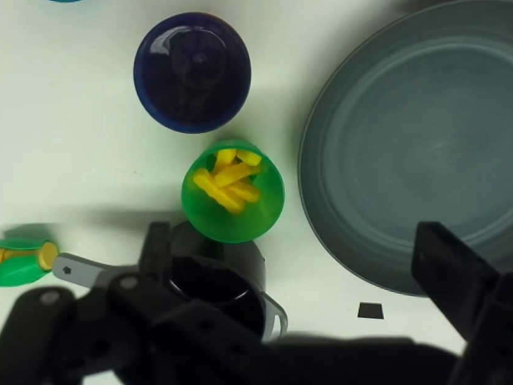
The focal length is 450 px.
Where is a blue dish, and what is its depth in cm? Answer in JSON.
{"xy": [193, 74], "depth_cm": 30.6}
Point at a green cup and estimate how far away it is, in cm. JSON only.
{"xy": [226, 227], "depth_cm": 35.9}
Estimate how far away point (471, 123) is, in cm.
37.9
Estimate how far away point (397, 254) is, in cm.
41.2
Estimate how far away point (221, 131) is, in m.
0.40
